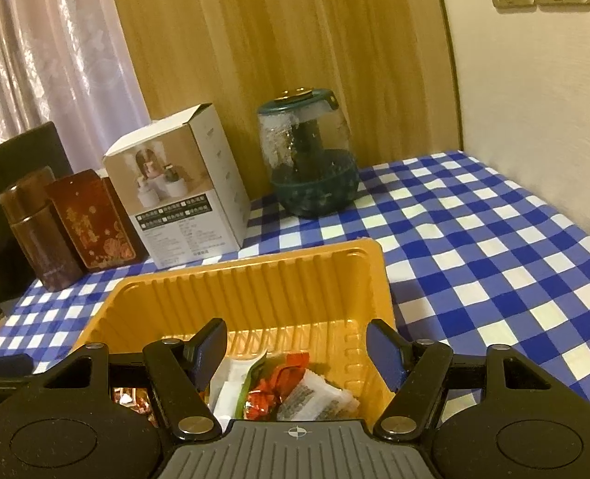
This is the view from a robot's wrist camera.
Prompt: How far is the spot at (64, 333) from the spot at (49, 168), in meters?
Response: 0.274 m

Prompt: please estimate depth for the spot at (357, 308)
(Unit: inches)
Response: 11.3 in

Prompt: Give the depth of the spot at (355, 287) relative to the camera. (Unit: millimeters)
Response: 283 mm

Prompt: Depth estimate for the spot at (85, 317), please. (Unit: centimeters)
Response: 40.6 cm

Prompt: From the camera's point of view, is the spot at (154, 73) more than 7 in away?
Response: yes

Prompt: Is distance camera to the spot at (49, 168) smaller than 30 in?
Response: yes

